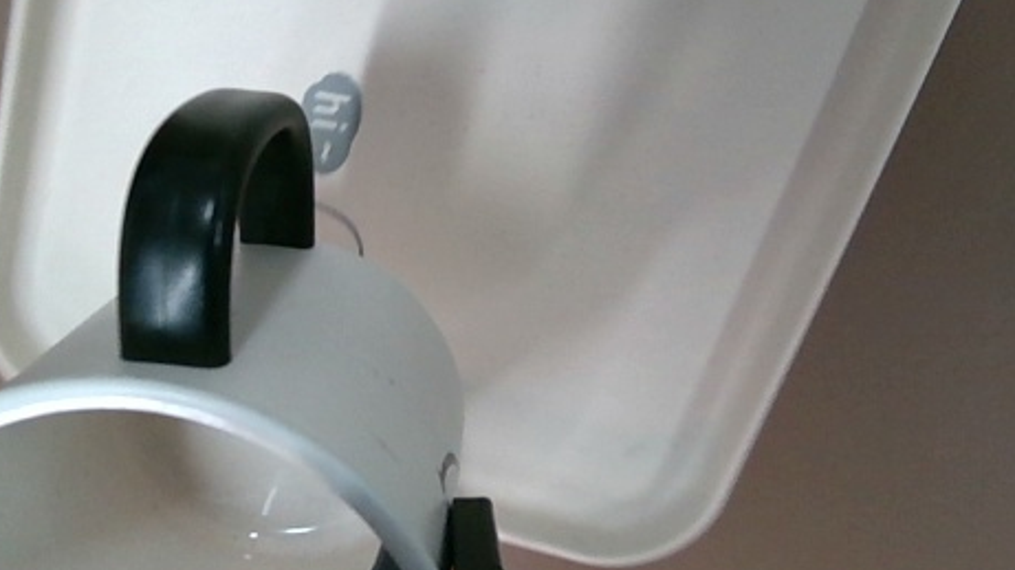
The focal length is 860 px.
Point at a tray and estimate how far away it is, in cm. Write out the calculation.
Position in the image: (670, 128)
Opposite edges: (12, 13), (896, 132)
Span in the image = √((896 - 12)² + (132 - 13)²) = 892 px
True span ≈ 23.9 cm
Depth = focal length · true span / span in the image = 860 · 23.9 / 892 = 23.0 cm
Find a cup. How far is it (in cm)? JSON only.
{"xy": [265, 390], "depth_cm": 11.8}
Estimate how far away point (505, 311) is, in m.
0.25
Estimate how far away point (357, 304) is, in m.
0.16
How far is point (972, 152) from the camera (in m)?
0.23
